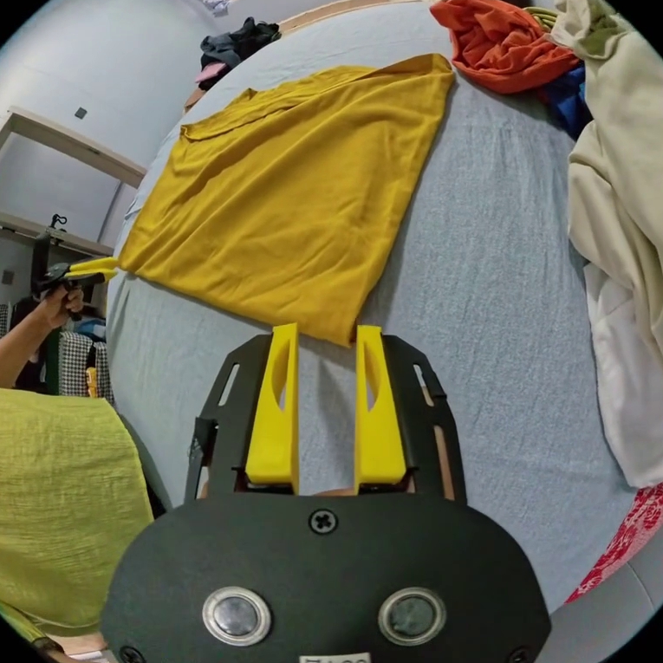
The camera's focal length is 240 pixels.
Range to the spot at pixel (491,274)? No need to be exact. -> 20 cm
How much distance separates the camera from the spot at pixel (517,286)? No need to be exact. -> 18 cm
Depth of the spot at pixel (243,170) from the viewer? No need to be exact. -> 35 cm
